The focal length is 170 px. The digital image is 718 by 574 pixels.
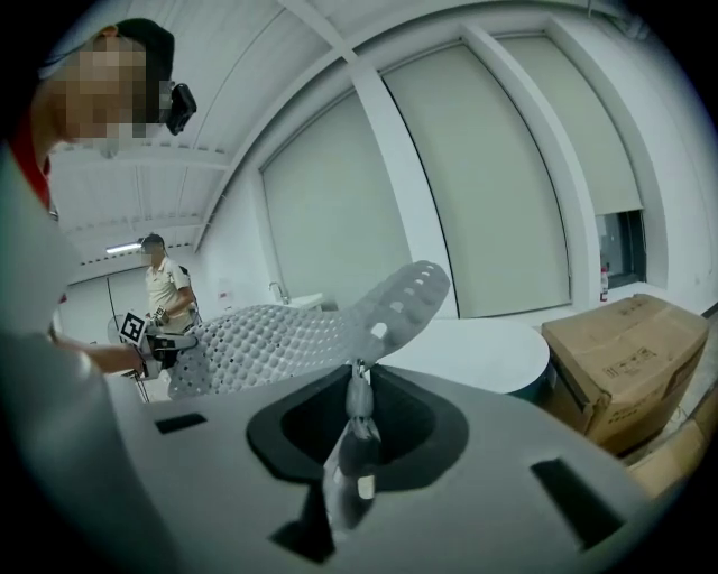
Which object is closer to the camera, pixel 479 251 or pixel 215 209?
pixel 479 251

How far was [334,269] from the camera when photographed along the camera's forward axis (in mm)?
1525

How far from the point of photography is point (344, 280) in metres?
1.490

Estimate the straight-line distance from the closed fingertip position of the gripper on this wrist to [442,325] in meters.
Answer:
1.015

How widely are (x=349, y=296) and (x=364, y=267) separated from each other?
0.310m

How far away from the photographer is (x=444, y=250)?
90.3 cm

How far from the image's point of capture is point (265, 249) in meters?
1.909

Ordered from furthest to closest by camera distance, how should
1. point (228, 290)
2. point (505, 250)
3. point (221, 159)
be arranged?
point (228, 290) > point (221, 159) > point (505, 250)

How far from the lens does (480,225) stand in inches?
34.56

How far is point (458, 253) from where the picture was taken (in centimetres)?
98.6

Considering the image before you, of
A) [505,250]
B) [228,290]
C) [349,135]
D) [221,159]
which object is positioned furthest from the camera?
[228,290]

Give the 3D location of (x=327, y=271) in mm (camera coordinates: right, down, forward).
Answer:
(-305, -115, 1578)

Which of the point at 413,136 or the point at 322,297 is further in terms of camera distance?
the point at 322,297

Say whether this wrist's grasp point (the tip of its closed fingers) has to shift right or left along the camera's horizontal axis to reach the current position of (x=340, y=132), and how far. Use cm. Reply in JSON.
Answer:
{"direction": "left", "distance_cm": 15.6}

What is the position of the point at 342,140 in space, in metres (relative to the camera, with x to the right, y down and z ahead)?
(-0.141, -1.227, 1.191)

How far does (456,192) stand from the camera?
2.961 ft

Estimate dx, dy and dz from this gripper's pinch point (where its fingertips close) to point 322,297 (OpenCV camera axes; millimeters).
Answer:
(-352, 81, 1523)

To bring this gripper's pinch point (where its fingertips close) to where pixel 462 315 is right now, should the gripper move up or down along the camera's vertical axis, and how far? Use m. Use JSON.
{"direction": "down", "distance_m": 0.164}

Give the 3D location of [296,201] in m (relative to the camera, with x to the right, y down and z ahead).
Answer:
(-0.650, -0.863, 1.603)

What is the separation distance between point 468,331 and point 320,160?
1.785 m

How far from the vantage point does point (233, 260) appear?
2.449 metres

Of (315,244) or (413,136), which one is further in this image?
(315,244)

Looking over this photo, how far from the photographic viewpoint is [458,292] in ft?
3.388

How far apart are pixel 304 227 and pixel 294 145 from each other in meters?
0.960

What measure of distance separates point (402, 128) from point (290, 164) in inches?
51.11

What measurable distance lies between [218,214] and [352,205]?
9.956 feet

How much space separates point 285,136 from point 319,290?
1782 millimetres
